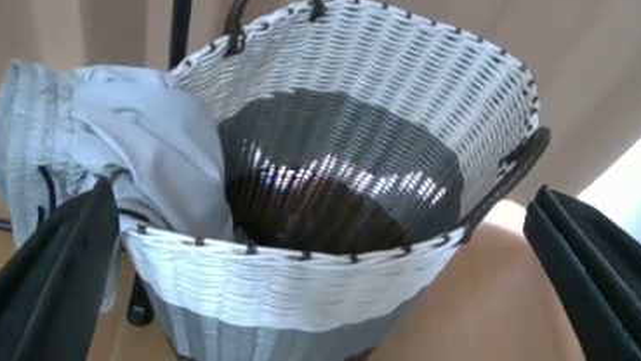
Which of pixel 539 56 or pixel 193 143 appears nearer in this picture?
pixel 193 143

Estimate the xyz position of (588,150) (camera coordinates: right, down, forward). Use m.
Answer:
(0.499, -0.054, 1.090)

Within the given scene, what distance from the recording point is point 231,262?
1.429ft

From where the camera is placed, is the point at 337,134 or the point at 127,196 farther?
the point at 337,134

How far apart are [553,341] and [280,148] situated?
0.645 m

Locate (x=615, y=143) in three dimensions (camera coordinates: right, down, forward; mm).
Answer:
(542, -66, 1076)

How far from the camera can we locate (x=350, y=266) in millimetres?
440

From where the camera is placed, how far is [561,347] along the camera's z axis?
1.063m

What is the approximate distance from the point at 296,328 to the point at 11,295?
1.395ft

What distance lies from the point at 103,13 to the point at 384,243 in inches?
22.42

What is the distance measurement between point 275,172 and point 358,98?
0.177 m

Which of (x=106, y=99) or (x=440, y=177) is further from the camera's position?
(x=440, y=177)

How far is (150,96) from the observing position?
49.6 cm

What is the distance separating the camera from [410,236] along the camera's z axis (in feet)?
2.889

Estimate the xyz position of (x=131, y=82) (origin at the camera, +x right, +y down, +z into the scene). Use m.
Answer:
(-0.164, -0.085, 0.496)

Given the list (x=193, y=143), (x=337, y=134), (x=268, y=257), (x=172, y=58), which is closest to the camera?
(x=268, y=257)

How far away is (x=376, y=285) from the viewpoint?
0.479 m

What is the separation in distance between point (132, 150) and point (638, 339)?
1.268 feet

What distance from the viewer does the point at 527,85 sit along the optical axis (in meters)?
0.732

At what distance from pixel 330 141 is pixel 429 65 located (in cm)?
19.0

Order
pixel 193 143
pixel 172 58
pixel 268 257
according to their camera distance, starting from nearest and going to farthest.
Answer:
pixel 268 257 → pixel 193 143 → pixel 172 58

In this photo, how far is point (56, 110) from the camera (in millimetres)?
447

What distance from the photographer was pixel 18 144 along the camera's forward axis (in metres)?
0.438
